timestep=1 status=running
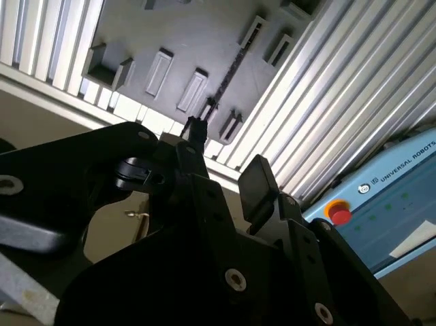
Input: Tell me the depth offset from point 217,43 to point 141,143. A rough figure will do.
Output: -21cm
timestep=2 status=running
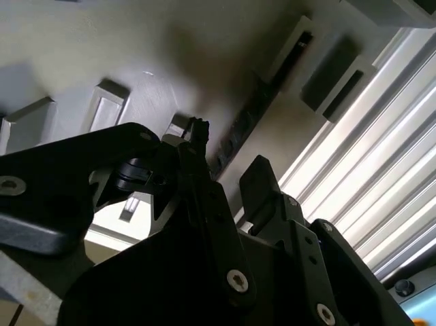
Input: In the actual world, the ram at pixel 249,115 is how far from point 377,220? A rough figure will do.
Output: 16cm
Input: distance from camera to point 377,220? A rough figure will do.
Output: 23cm
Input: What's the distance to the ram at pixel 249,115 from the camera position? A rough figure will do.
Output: 16cm
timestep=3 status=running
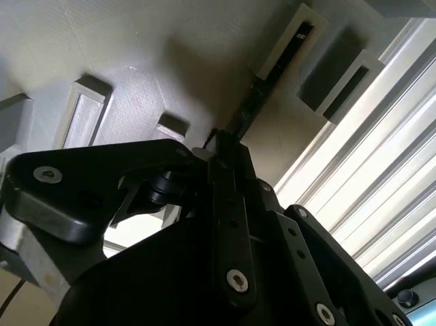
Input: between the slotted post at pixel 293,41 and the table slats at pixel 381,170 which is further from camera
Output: The table slats
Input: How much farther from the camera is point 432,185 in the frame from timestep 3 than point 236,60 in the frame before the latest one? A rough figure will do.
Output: 4cm
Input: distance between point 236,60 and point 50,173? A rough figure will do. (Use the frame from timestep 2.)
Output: 12cm
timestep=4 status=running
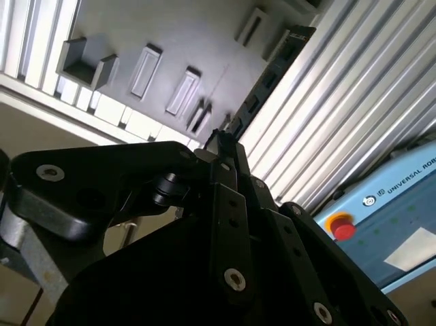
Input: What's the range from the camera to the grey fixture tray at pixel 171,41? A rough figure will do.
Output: 28cm
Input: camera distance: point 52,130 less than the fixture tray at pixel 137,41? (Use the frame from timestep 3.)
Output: No
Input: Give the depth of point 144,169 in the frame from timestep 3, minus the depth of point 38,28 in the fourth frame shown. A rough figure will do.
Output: -18cm
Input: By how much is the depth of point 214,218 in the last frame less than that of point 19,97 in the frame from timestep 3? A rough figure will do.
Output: 7cm
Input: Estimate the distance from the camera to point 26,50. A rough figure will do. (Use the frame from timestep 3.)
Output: 14cm
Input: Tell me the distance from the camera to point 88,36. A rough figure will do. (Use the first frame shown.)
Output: 31cm
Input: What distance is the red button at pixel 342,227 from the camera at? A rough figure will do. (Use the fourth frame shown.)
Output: 34cm
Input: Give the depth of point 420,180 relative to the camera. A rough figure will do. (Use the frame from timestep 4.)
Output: 34cm
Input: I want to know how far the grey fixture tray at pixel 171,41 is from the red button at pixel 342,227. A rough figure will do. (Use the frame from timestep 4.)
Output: 30cm
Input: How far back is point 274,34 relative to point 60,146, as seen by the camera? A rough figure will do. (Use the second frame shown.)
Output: 7cm
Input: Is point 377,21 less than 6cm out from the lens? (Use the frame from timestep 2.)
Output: No
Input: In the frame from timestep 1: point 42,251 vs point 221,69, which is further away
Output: Point 221,69
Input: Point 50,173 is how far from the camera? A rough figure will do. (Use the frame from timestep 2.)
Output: 7cm
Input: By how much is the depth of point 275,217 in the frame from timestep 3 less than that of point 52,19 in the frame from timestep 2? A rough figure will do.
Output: 5cm
